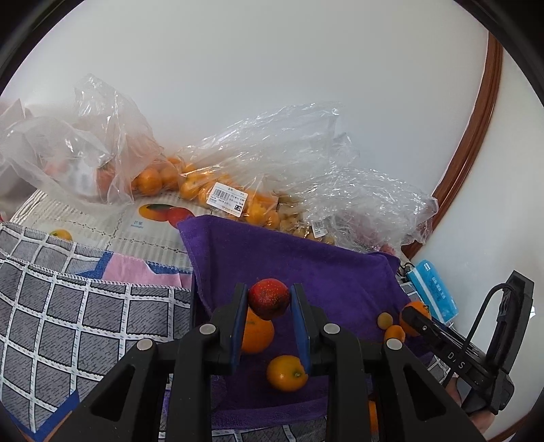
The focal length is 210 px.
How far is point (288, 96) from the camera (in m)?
0.307
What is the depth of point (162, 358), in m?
0.063
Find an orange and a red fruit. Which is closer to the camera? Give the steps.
Orange: at (286, 375), depth ≈ 12.9 cm
Red fruit: at (269, 298), depth ≈ 10.9 cm
Depths: 10.9 < 12.9
Answer: red fruit
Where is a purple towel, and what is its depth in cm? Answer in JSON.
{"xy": [352, 286], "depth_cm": 29.7}
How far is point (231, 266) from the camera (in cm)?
22.7
